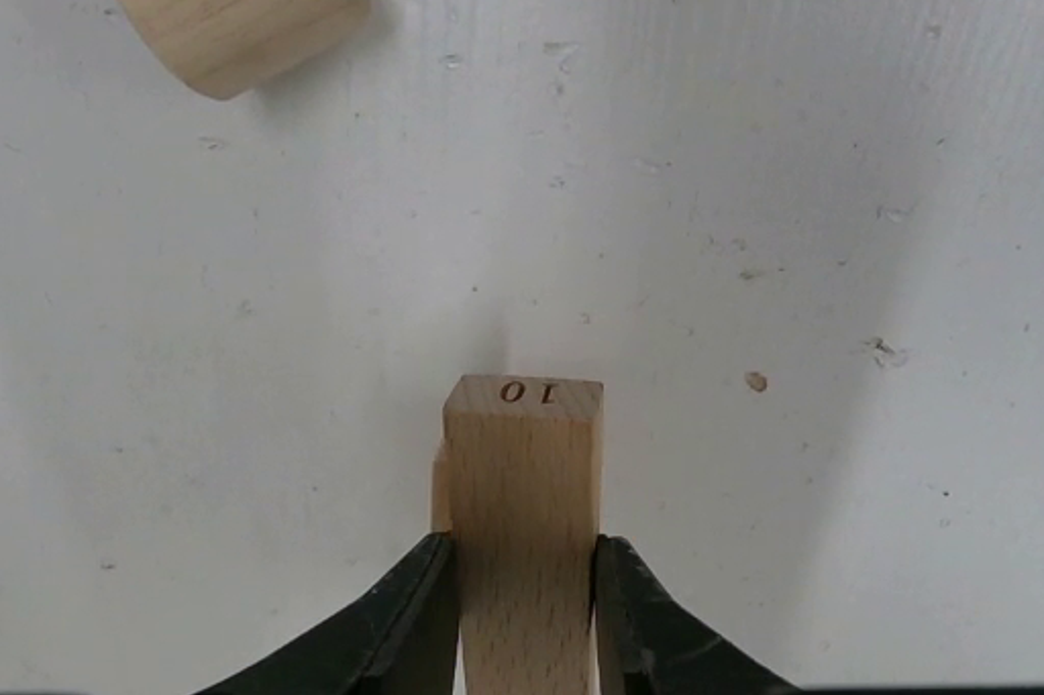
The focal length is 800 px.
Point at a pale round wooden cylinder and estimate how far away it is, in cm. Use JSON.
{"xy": [227, 27], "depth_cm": 11.8}
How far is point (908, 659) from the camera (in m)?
0.216
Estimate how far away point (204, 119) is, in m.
0.150
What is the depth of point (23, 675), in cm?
23.5
